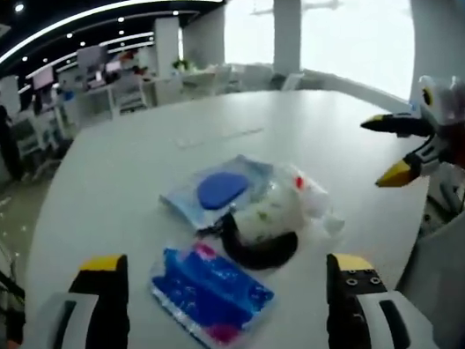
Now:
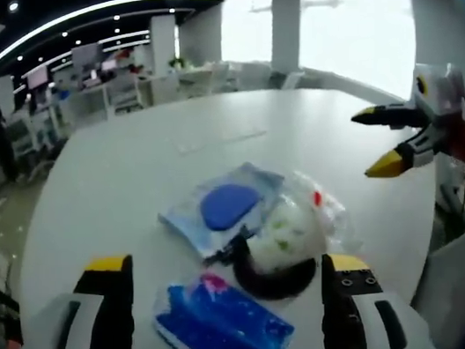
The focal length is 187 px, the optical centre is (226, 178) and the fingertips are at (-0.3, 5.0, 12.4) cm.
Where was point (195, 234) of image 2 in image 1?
[191, 213]
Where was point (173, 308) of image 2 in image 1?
[167, 271]
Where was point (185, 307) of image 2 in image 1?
[178, 269]
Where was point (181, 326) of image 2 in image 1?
[174, 289]
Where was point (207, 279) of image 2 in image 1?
[198, 248]
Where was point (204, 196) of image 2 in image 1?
[200, 182]
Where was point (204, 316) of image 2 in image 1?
[195, 278]
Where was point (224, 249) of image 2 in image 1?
[214, 224]
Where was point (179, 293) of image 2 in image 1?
[173, 257]
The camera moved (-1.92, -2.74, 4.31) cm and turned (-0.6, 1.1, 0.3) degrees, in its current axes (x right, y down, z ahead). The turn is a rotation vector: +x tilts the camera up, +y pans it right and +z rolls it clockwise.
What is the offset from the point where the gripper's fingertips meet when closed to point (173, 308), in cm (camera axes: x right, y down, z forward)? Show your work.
In image 1: (167, 271)
Lens distortion: too large to triangulate
Depth ~ 15.6 cm
Right of the camera ~ -5.6 cm
Down from the camera ~ 13.6 cm
Offset = (right, down, depth) - fingertips = (-5.6, 13.6, 15.6) - (-0.3, 5.0, 12.4) = (-5.3, 8.6, 3.2) cm
Would the fingertips close on that exact spot? no
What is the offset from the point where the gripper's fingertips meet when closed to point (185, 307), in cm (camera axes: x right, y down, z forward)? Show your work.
In image 1: (178, 269)
Lens distortion: too large to triangulate
Depth ~ 15.2 cm
Right of the camera ~ -4.1 cm
Down from the camera ~ 12.9 cm
Offset = (right, down, depth) - fingertips = (-4.1, 12.9, 15.2) - (-0.3, 5.0, 12.4) = (-3.8, 7.9, 2.8) cm
Would the fingertips close on that exact spot? no
